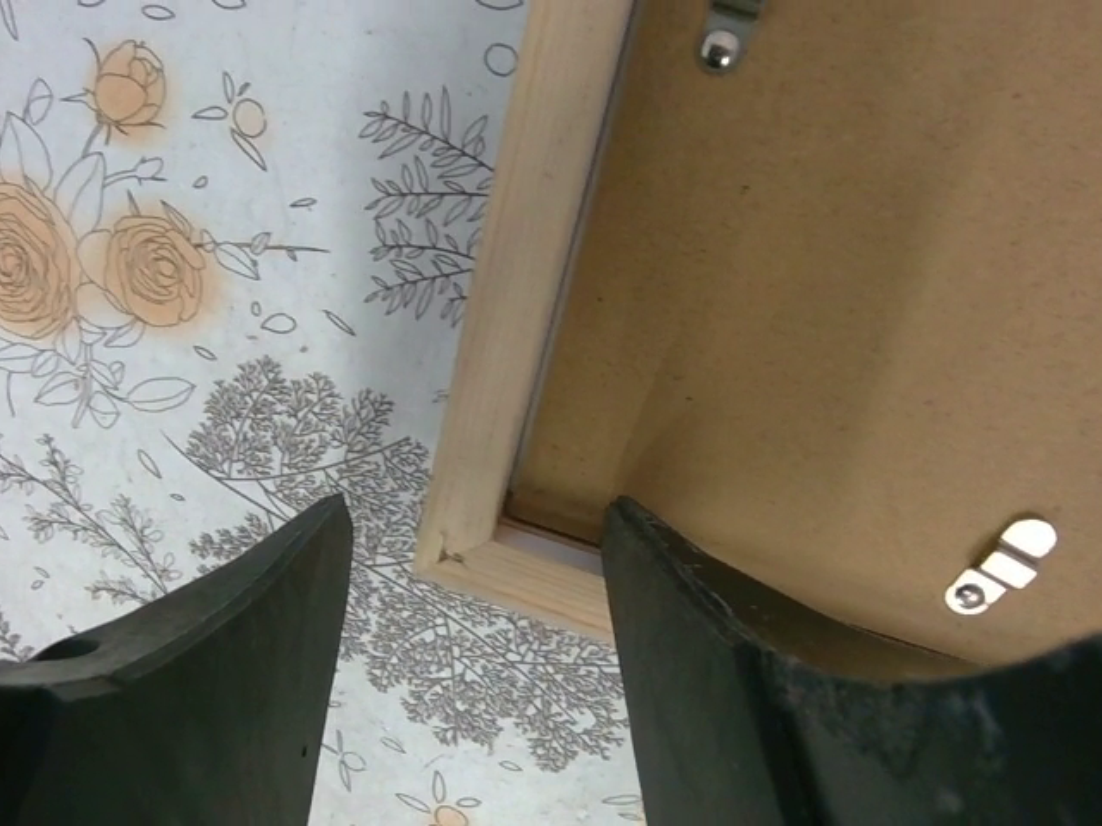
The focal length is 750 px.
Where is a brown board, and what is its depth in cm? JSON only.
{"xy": [875, 362], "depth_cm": 13.6}
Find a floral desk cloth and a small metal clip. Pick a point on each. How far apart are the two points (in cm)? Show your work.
Floral desk cloth: pixel (114, 210), depth ≈ 17.2 cm
Small metal clip: pixel (1006, 572), depth ≈ 14.1 cm
Offset in the image plane ≈ 20.1 cm
Depth offset = 17.2 - 14.1 = 3.1 cm
Straight-line distance = √(offset in the image plane² + depth offset²) = √(20.1² + 3.1²) = 20.3 cm
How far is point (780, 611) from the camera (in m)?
0.09
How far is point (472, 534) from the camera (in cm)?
15.9
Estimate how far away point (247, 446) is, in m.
0.18
